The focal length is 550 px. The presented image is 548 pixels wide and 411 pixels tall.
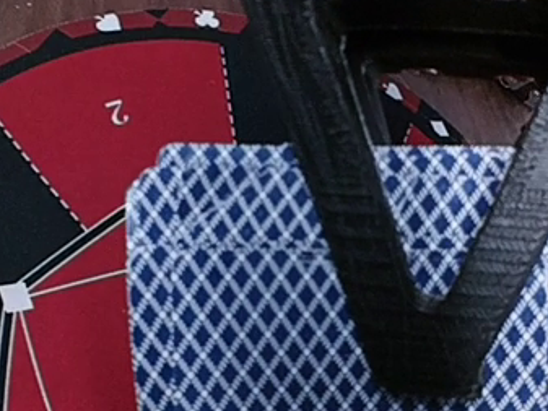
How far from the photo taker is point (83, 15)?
285 millimetres

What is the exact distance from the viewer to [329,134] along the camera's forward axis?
0.080m

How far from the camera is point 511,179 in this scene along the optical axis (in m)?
0.073

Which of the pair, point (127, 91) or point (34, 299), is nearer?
point (34, 299)

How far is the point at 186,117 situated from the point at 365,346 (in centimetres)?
22.7

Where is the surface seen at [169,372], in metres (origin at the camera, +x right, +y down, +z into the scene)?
(-0.017, 0.026, 0.082)

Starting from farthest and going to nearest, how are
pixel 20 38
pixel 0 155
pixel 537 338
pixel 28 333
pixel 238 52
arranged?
1. pixel 238 52
2. pixel 20 38
3. pixel 0 155
4. pixel 28 333
5. pixel 537 338

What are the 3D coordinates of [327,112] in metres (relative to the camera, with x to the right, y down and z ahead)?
(0.008, -0.014, 0.080)

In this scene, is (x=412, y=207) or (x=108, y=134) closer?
(x=412, y=207)

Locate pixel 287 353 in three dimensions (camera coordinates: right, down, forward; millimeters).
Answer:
(2, 23, 83)

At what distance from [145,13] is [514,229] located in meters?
0.275

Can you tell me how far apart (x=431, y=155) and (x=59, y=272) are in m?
0.197

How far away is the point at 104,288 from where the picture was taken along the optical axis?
23.9 centimetres

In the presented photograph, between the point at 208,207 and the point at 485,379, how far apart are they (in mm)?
51

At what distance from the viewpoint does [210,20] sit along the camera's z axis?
12.48 inches

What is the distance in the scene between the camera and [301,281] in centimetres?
8.4

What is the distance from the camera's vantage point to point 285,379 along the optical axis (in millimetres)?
83

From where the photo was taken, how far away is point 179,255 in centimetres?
8.4

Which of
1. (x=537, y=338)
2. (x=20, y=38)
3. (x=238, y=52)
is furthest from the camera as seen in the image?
(x=238, y=52)

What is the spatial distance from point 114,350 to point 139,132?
108mm

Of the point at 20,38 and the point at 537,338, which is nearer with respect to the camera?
the point at 537,338

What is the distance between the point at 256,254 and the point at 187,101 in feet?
0.725

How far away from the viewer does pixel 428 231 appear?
80 mm
